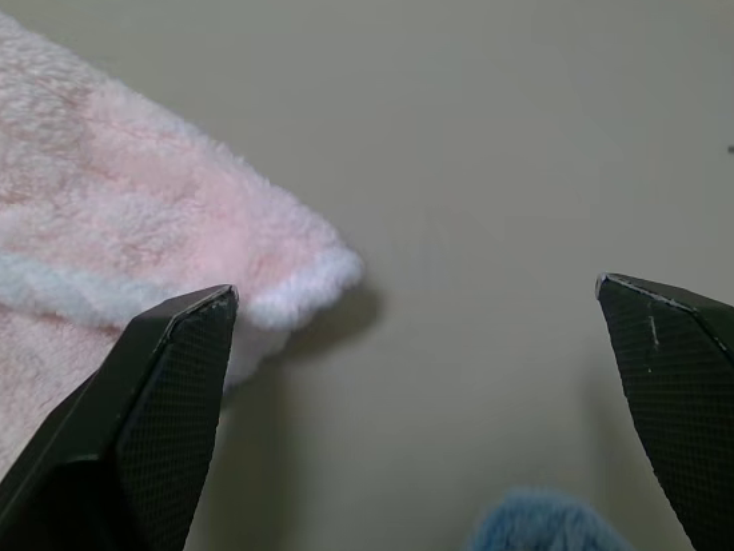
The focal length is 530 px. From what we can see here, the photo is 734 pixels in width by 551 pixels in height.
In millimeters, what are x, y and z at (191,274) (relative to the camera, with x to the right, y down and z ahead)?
(-35, 0, 105)

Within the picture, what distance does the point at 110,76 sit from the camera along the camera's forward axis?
5.10 inches

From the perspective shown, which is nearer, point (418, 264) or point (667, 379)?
point (667, 379)

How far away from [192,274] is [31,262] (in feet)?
0.101

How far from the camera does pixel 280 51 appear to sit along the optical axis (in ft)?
0.533

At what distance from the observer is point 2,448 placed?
0.089 metres

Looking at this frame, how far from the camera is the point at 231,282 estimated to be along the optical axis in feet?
0.347

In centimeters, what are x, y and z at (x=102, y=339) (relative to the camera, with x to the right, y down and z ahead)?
(-5.2, 1.2, 10.3)

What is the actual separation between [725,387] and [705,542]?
0.022 metres

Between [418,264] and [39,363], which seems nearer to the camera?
[39,363]

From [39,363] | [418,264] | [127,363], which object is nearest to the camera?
[127,363]

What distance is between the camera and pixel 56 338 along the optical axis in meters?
0.100

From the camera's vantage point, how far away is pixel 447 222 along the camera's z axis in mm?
151

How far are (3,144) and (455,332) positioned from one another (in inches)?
4.31

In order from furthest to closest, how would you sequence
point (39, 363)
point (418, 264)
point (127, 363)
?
point (418, 264) > point (39, 363) > point (127, 363)

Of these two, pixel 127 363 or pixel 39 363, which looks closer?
pixel 127 363

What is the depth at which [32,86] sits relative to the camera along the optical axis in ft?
0.378

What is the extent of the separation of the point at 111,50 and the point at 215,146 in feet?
0.149

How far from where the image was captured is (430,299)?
13.6 centimetres

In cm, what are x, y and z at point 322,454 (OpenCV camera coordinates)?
(-0.9, 3.7, 11.0)

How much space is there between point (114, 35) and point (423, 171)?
0.309ft

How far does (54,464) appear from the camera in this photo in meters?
0.055
